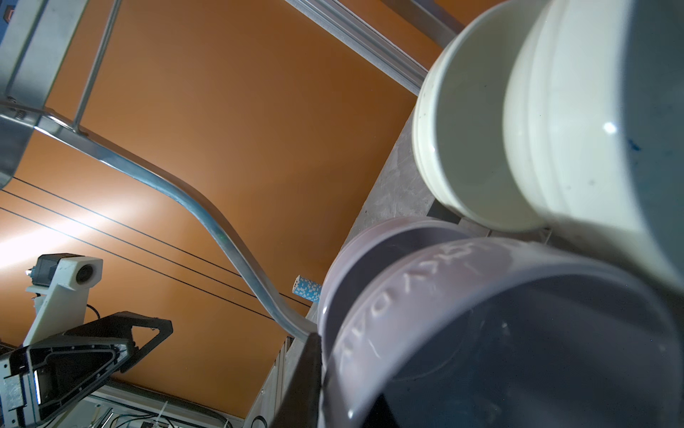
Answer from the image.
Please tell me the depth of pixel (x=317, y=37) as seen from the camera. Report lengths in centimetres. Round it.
Around 56 cm.
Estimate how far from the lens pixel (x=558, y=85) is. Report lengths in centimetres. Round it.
It's roughly 6 cm from the lens.
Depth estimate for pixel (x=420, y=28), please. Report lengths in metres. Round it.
Its depth is about 0.19 m.
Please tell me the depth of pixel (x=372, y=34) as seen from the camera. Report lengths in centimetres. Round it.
Depth: 55 cm.
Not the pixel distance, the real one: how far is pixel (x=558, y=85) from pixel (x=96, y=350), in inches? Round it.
Around 15 in.
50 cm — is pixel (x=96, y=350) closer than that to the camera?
yep
